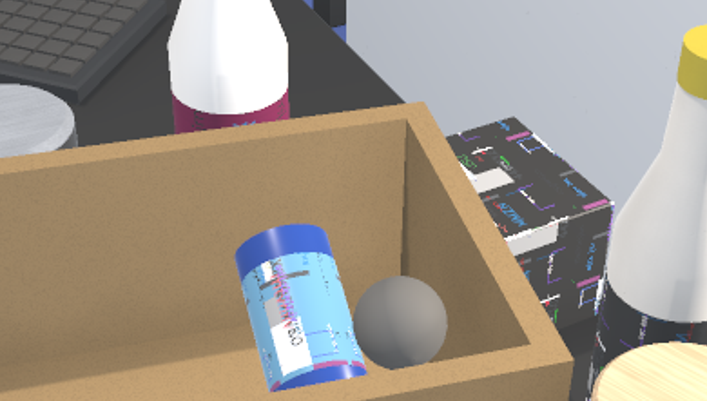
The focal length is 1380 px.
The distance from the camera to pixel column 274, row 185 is 69.4 cm.
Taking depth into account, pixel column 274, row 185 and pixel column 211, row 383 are 10.6 cm apart.
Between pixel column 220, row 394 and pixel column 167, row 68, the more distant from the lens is pixel column 167, row 68.
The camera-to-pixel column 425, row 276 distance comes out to 70.1 cm.
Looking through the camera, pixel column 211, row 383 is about 70.5 cm away.
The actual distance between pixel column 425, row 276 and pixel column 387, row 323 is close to 10.0 cm.
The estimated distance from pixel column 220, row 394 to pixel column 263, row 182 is 10.9 cm.
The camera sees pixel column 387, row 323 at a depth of 60.4 cm.
